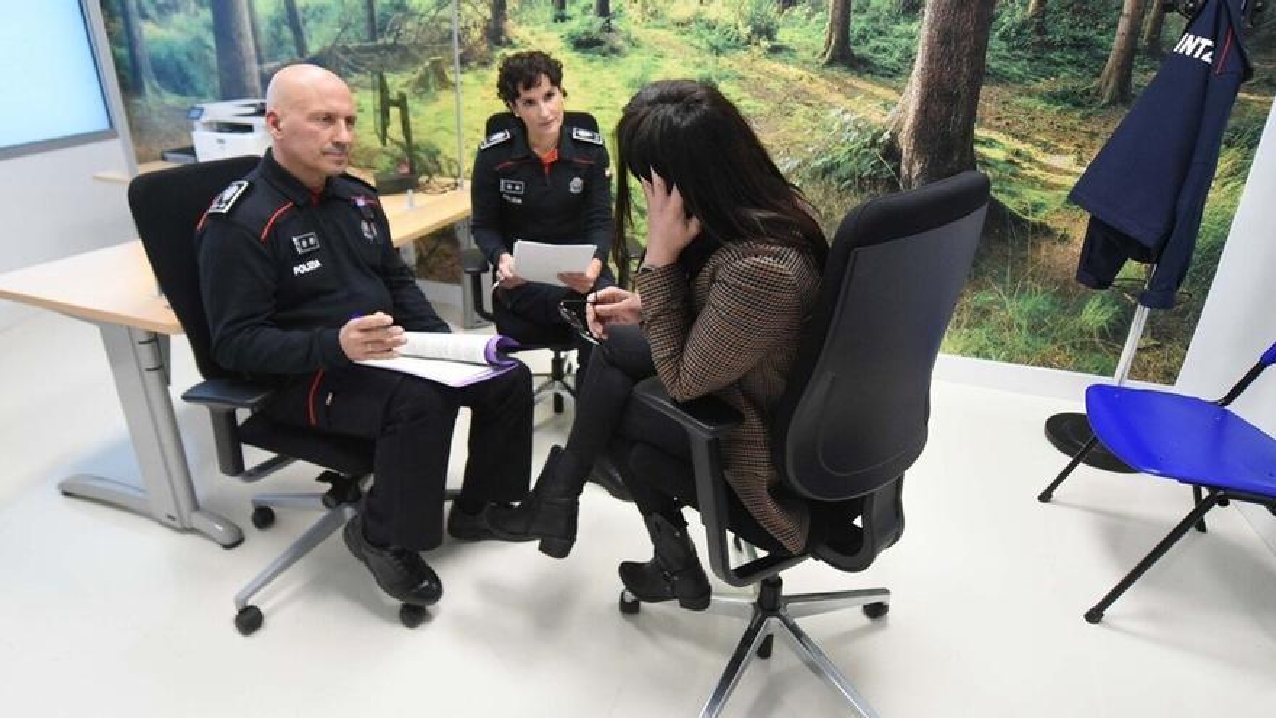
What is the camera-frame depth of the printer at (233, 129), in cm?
275.6
